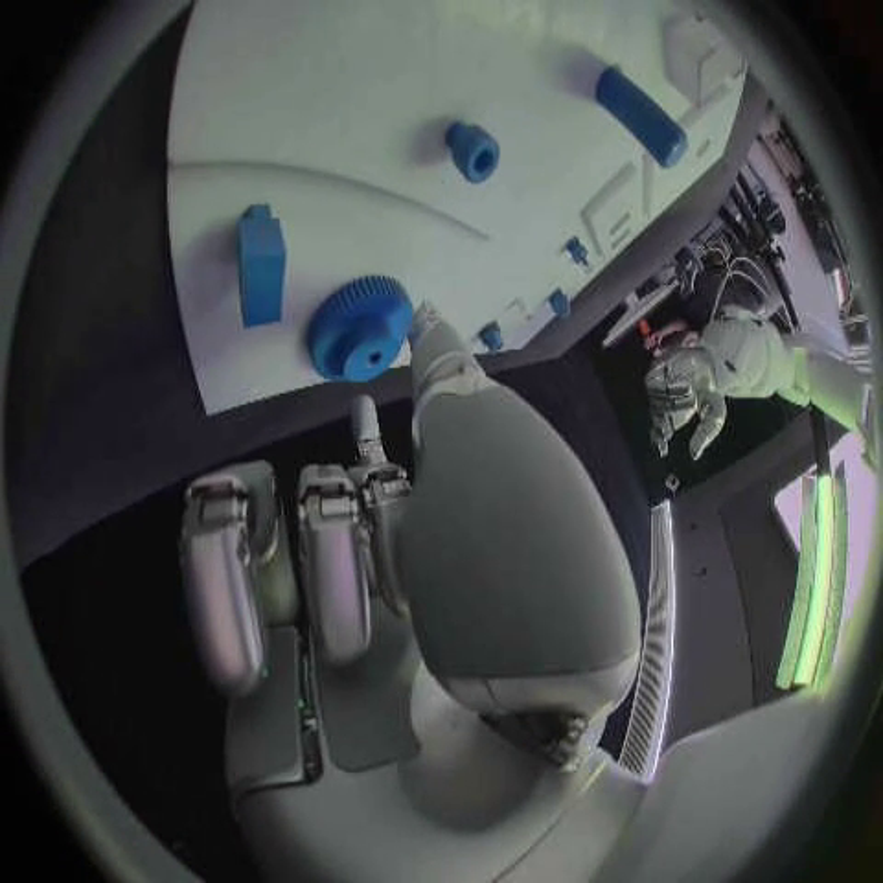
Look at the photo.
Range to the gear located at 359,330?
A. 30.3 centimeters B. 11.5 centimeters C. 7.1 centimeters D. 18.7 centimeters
B.
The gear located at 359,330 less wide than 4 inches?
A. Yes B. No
A.
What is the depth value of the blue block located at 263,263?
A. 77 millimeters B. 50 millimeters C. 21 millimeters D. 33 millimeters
B.
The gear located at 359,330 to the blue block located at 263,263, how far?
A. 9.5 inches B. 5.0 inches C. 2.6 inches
C.
